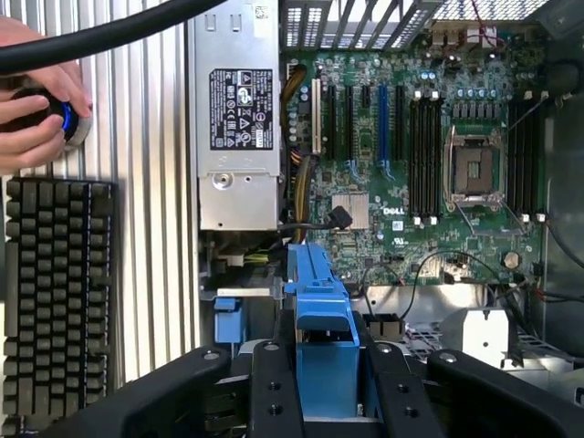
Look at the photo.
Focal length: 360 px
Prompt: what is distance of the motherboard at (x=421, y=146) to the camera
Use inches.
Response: The camera sees the motherboard at (x=421, y=146) at a depth of 17.3 inches.

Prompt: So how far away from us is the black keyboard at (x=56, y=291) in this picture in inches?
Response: Along the camera's viewing axis, the black keyboard at (x=56, y=291) is 16.8 inches out.

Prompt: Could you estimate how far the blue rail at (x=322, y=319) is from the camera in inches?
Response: Relative to the camera, the blue rail at (x=322, y=319) sits at a depth of 4.5 inches.

